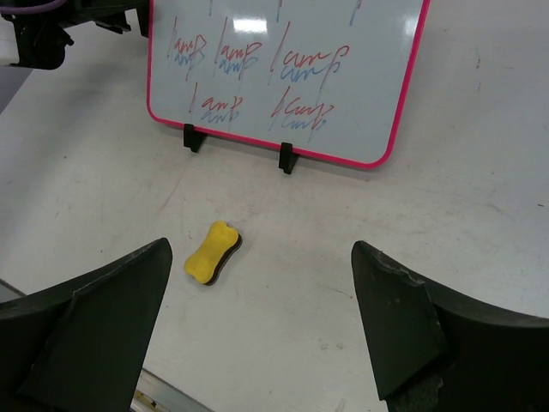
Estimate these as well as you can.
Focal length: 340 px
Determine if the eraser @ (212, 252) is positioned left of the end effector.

yes

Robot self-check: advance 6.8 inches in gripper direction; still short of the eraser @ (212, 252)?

no

